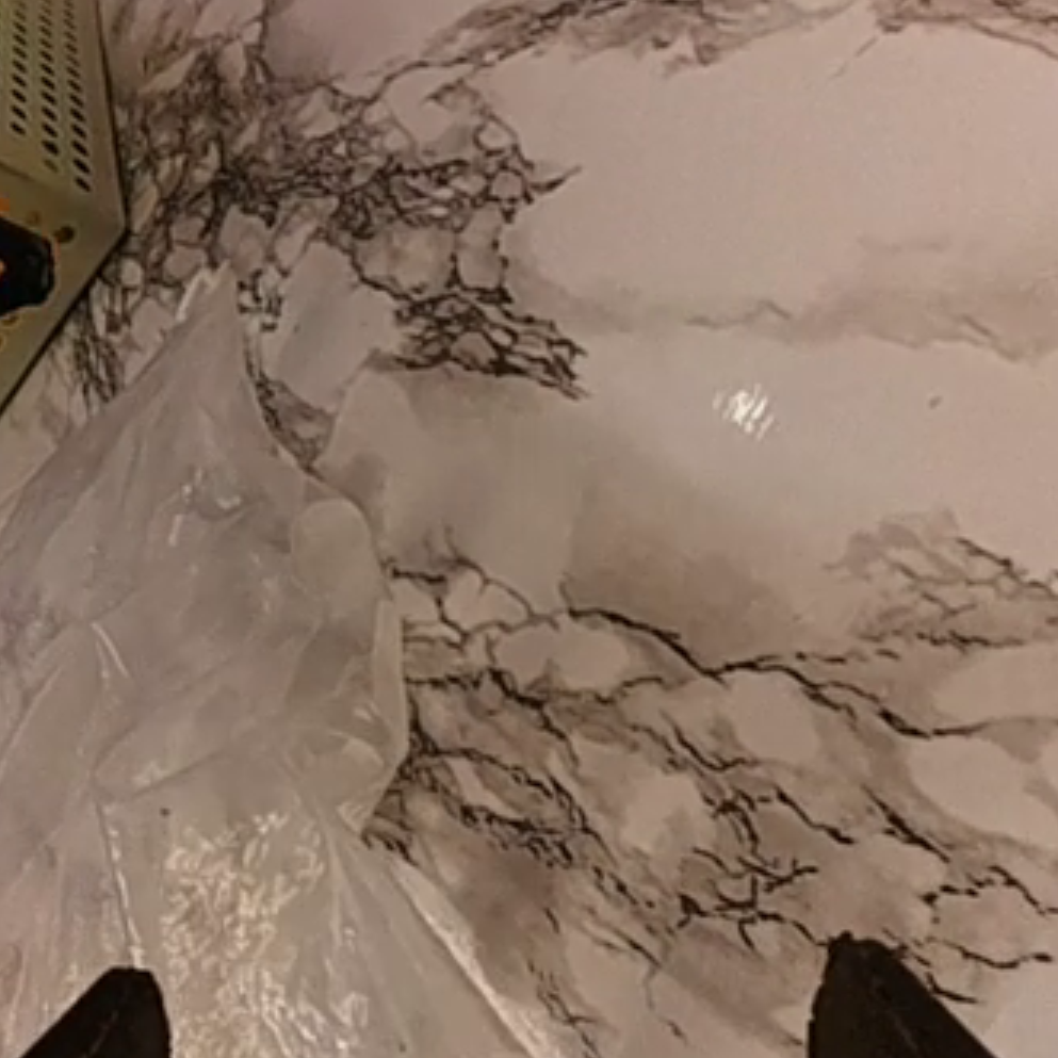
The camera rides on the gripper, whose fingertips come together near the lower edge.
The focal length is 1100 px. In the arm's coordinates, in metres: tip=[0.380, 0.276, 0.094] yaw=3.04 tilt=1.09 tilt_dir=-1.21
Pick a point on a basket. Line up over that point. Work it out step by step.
Basket: at (30, 155)
Where the gripper would land: (841, 979)
Error right in the picture ≈ -0.247 m
Error up in the picture ≈ 0.285 m
Picture right, in the arm's axes = (cos(yaw), sin(yaw)) = (cos(3.04), sin(3.04)) = (-0.995, 0.101)
Picture up, in the arm's axes = (-sin(yaw), cos(yaw)) = (-0.101, -0.995)
Move = error right × picture right + error up × picture up = -0.247 × (-0.995, 0.101) + 0.285 × (-0.101, -0.995) = (0.217, -0.309) m
New position = tip + move = (0.380, 0.276) + (0.217, -0.309) = (0.597, -0.033) m
Length of the move = √(0.217² + (-0.309)²) = 0.378 m
Lined up before the move (within 0.02 m)? 0.378 ≥ 0.02, so no
